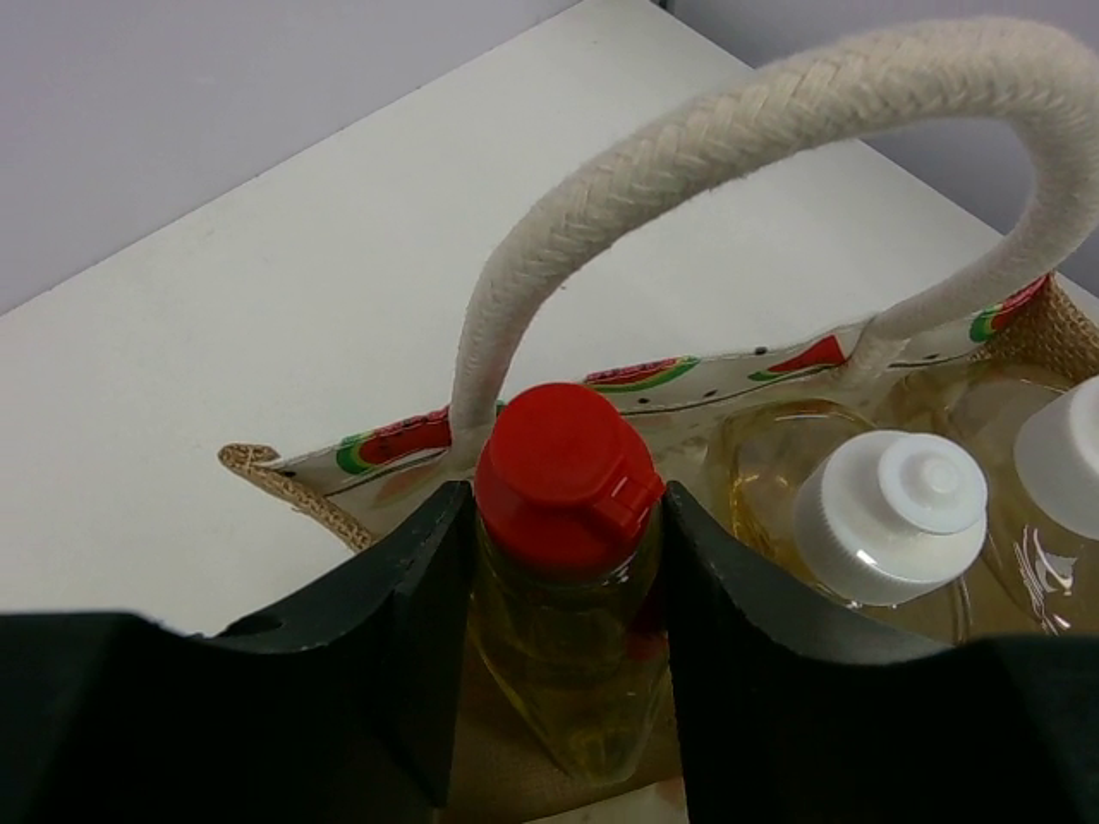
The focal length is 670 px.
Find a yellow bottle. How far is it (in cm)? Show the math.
Pixel: (565, 672)
Edge pixels: (476, 583), (658, 583)
Apparent size = 658 - 476 = 182 px
Actual size ~ 3.7 cm
Distance from the camera = focal length * actual size / apparent size = 670 * 3.7 / 182 = 13.6 cm
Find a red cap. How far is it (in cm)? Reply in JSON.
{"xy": [567, 472], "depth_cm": 10.7}
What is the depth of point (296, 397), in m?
0.336
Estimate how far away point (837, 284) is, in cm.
36.8
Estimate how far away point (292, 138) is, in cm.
40.5
